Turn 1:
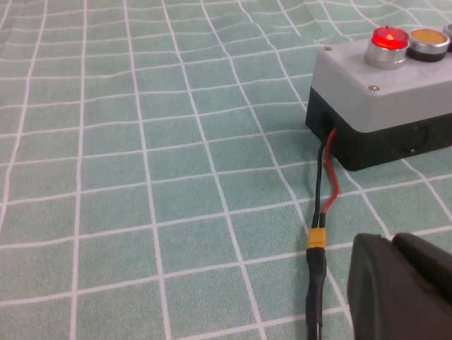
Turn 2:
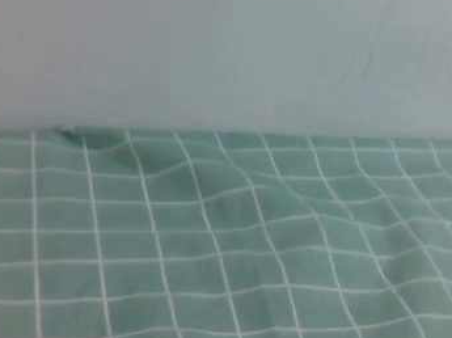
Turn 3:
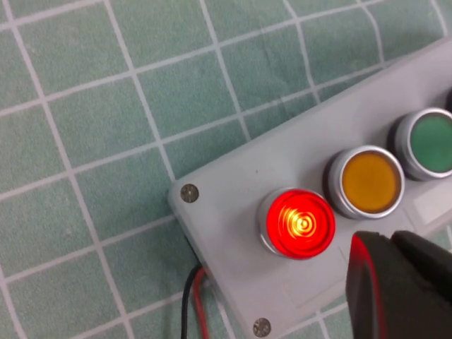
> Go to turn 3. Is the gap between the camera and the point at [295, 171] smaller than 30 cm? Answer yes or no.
Yes
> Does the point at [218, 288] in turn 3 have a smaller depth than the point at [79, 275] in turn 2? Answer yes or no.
Yes
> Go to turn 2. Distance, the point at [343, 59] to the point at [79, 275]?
33.7 cm
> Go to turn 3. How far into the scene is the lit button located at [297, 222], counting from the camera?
15.0 cm
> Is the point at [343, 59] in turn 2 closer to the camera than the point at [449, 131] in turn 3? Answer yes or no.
No
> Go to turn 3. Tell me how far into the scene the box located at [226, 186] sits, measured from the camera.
16.4 cm
